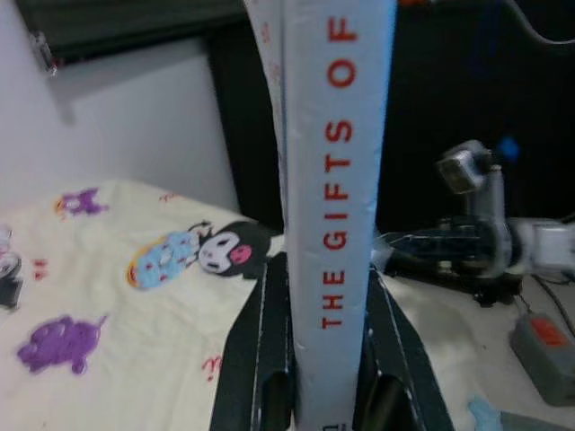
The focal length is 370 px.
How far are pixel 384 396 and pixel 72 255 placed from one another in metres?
0.761

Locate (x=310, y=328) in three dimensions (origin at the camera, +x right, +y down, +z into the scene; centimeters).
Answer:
(0.3, 2.0, 6.5)

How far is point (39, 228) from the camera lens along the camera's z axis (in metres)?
0.770

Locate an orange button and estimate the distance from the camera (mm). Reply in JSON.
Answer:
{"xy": [546, 330], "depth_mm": 471}

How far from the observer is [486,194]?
37.4 cm

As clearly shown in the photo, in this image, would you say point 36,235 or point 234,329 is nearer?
point 234,329

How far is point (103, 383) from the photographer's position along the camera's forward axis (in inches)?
17.63

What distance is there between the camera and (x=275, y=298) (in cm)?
7.7

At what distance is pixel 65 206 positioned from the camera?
2.750 ft

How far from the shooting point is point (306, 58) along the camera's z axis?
0.052 meters

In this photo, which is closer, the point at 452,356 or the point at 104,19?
the point at 452,356

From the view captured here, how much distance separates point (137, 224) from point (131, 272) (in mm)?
156

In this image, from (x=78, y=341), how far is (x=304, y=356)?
55.4 cm

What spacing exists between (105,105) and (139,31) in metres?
0.205

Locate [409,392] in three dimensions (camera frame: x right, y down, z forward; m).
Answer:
(0.020, 0.030, 0.061)

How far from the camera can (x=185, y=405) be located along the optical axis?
1.368ft

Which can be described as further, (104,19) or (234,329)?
(104,19)

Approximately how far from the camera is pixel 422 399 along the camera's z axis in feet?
0.200
